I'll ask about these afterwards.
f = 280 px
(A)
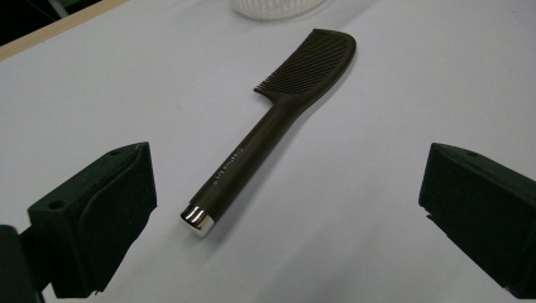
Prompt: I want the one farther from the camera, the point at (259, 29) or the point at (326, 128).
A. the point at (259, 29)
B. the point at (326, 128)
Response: A

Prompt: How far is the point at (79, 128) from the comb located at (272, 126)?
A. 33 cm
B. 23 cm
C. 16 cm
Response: C

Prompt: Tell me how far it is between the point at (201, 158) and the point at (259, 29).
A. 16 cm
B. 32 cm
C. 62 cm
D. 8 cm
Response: A

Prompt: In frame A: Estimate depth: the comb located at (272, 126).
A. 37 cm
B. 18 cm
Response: B

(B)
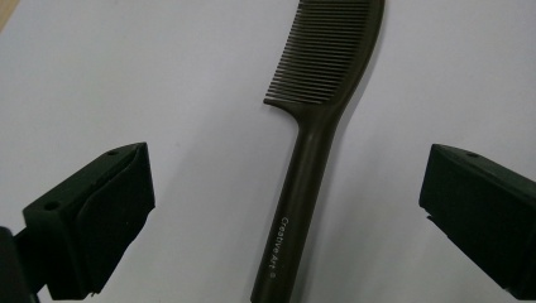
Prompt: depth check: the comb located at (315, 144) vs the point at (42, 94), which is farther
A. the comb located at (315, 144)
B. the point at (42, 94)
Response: B

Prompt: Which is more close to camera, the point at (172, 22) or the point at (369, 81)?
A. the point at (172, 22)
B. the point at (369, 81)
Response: B

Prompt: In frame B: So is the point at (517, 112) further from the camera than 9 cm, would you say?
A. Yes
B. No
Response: A

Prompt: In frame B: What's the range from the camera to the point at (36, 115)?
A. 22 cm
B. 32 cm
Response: A

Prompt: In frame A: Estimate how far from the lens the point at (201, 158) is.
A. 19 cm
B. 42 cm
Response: A

